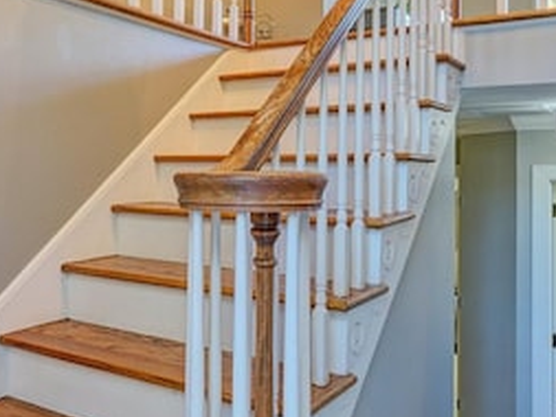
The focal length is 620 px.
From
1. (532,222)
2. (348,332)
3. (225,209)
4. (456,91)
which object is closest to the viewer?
(225,209)

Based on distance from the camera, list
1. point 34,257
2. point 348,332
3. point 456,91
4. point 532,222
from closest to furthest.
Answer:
1. point 348,332
2. point 34,257
3. point 456,91
4. point 532,222

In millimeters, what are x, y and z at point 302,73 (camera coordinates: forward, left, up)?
(1290, -45, 286)

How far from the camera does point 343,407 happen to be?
1632 millimetres

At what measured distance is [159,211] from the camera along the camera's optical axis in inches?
85.7

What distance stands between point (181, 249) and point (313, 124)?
699 mm

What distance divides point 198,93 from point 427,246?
116 cm

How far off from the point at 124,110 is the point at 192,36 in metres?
0.57

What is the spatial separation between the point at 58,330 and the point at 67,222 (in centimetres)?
37

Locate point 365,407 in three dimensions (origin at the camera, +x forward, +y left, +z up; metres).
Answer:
(1.82, -0.23, -0.55)

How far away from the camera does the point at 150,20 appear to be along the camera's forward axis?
240 cm

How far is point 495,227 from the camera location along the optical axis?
13.7ft

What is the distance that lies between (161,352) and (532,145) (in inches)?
117

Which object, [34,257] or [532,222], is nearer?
[34,257]

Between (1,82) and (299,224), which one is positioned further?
(1,82)

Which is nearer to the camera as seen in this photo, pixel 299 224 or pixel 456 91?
pixel 299 224

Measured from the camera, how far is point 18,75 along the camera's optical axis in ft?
6.18

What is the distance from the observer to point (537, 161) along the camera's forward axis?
3.92 meters

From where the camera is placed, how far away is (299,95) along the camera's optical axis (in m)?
1.28

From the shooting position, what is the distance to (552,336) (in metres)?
3.97

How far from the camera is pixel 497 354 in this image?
14.0 ft

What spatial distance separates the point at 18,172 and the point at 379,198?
3.70 ft

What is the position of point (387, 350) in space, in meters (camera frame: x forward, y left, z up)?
(1.96, -0.32, -0.42)
